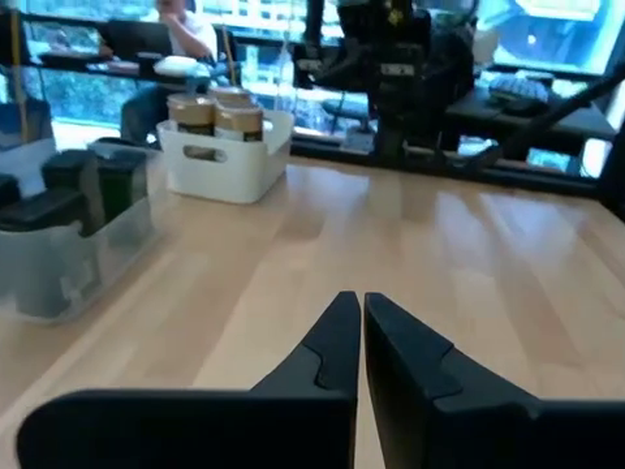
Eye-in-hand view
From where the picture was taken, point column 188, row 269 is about 39.5 centimeters away.
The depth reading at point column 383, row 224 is 51.9 centimeters.
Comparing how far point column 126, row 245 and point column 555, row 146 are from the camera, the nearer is point column 126, row 245.
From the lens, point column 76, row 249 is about 30.4 centimeters away.
